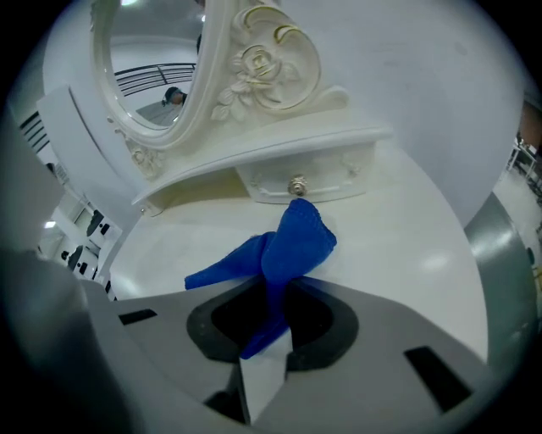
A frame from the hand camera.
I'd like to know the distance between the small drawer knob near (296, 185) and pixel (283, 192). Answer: 0.031 metres
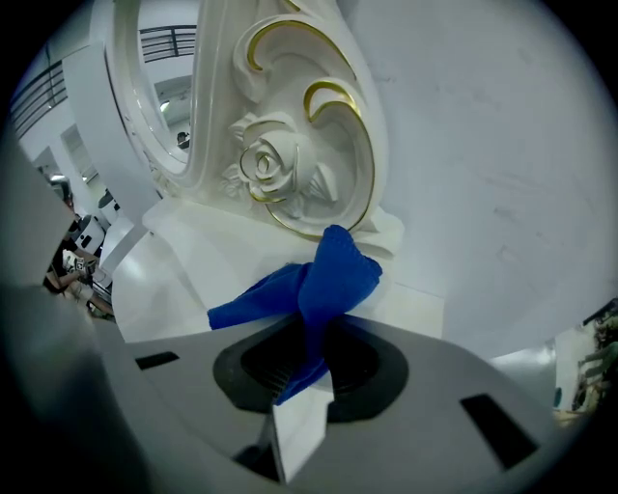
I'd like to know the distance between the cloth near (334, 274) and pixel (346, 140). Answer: 0.093 metres
